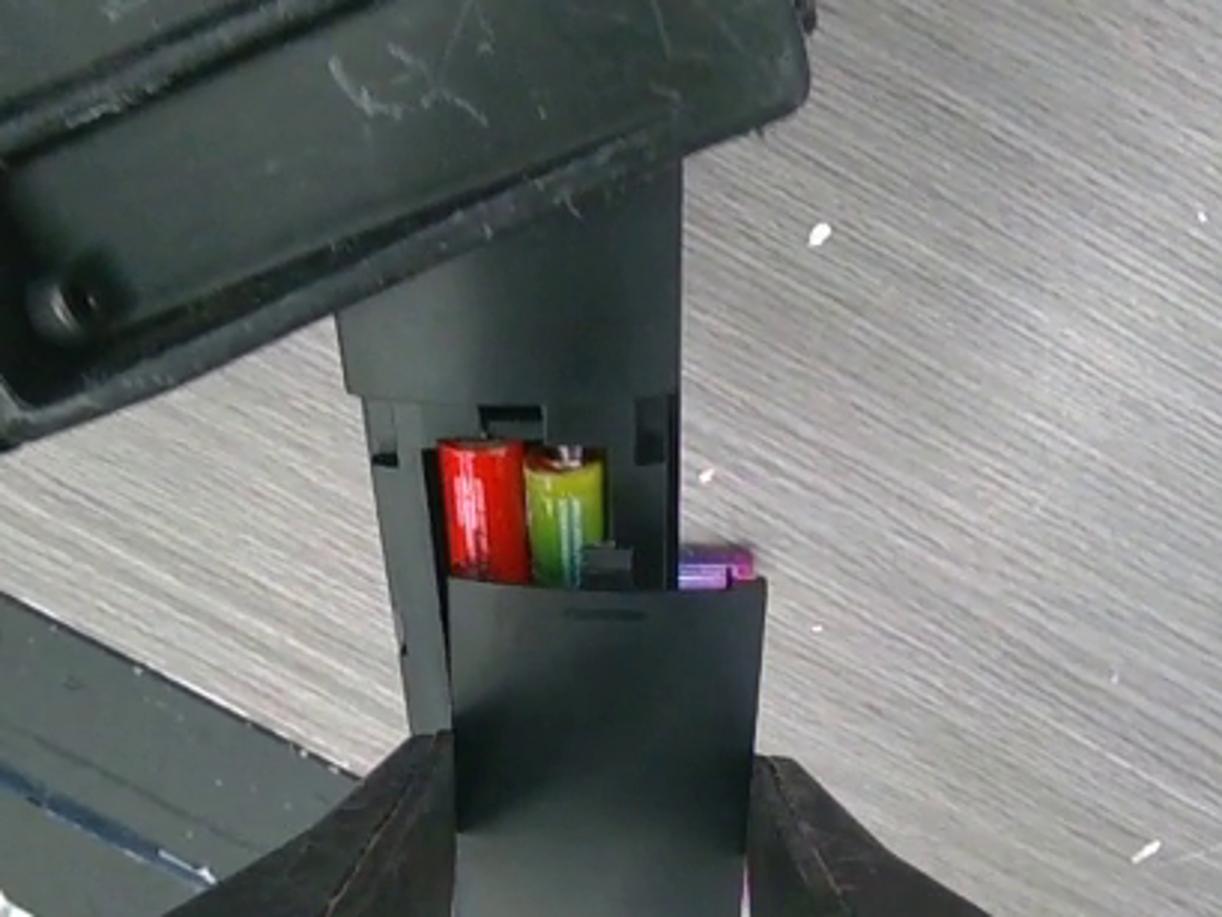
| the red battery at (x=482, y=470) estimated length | 1.8 cm |
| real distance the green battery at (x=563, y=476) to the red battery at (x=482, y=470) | 0.9 cm |
